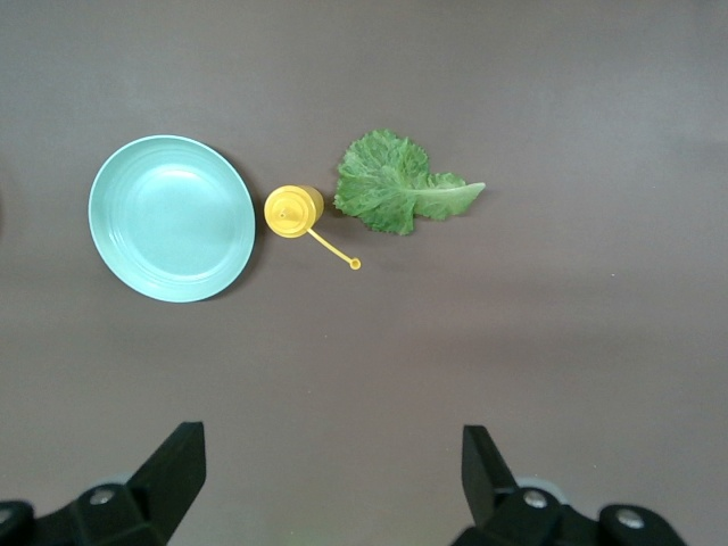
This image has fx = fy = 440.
For the tool tip to get to the green lettuce leaf, move it 4.0 cm to the right, 12.4 cm up and 37.4 cm forward.
